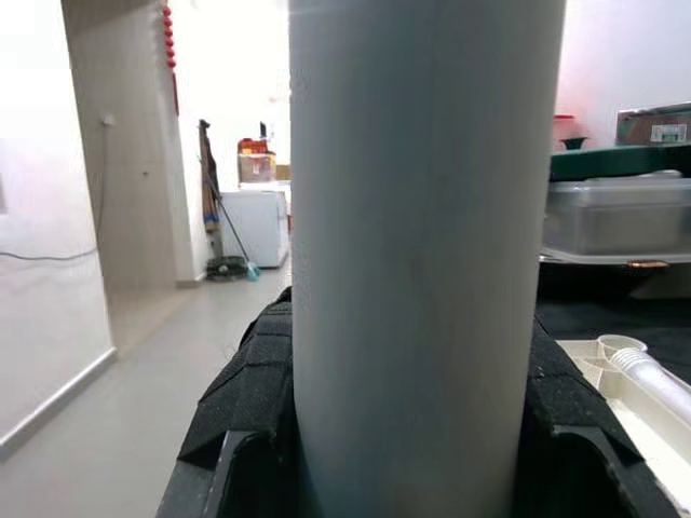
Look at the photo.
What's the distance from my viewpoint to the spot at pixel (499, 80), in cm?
5.5 cm
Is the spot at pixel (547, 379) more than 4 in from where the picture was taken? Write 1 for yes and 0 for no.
0
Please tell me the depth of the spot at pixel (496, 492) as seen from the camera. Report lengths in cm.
6.0 cm
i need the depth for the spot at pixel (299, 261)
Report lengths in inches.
2.4 in
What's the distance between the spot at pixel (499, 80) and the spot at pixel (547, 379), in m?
0.044 m
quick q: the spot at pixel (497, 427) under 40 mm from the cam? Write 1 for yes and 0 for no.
0
